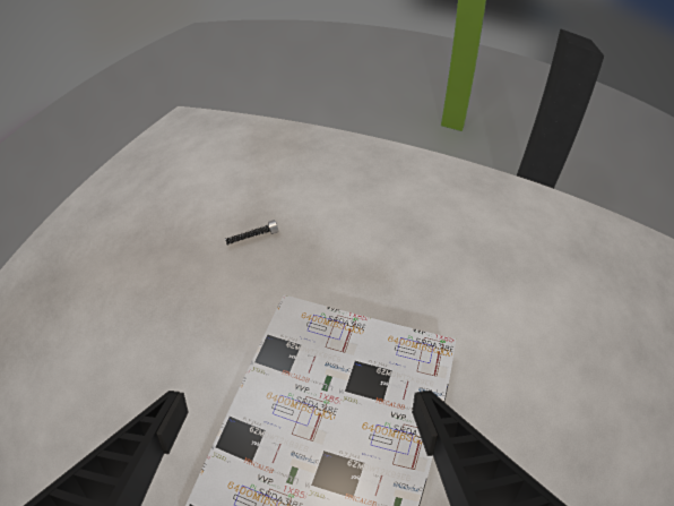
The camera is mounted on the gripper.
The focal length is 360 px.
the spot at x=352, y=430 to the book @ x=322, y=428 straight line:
17 mm
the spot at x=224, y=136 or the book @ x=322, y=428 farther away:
the spot at x=224, y=136
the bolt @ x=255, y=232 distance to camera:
318 mm
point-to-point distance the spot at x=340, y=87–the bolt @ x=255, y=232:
2619 mm
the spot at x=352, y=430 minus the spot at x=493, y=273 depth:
-98 mm
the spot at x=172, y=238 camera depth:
327 mm
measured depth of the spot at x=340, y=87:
2612 mm
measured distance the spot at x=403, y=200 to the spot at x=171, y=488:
316 mm
